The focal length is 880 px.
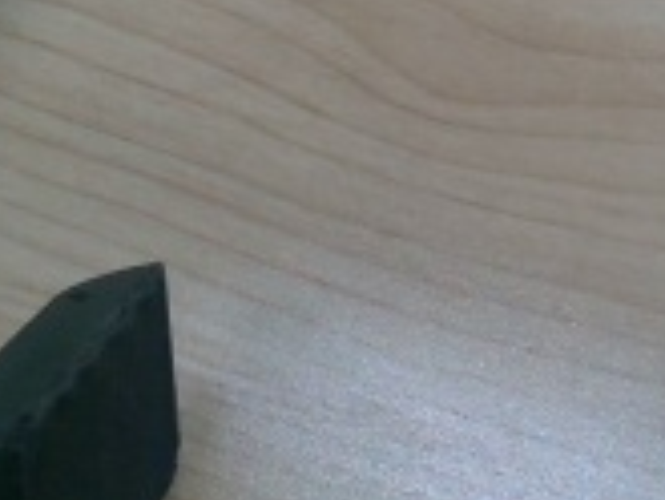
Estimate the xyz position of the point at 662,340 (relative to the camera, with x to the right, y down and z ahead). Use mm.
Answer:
(44, 12, 112)

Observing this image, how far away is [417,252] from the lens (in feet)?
0.395

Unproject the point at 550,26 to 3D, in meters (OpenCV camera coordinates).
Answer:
(0.035, -0.036, 0.138)

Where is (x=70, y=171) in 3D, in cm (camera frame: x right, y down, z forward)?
(-3.7, -1.1, 13.1)

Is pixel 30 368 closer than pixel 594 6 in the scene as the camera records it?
Yes

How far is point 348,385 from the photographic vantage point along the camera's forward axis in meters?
0.112

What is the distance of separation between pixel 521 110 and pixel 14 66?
0.259ft

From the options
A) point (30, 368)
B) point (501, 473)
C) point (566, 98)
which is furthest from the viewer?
point (566, 98)

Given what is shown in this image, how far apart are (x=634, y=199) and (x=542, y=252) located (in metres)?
0.016

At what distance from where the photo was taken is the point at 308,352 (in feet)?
0.376

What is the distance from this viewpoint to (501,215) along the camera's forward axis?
0.122 metres

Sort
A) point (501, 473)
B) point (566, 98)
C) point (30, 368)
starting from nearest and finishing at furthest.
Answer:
point (30, 368) → point (501, 473) → point (566, 98)

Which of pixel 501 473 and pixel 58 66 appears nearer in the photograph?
pixel 501 473

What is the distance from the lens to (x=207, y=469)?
0.356 feet

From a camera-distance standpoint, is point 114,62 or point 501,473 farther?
point 114,62

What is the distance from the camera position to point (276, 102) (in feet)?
0.441

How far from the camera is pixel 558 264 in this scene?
118 millimetres

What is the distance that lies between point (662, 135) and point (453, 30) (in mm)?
37

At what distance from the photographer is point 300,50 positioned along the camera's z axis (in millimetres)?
139

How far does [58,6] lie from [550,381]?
0.099 metres

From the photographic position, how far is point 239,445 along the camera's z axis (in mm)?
110

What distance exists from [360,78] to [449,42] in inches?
0.61

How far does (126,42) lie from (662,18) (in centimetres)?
8.5
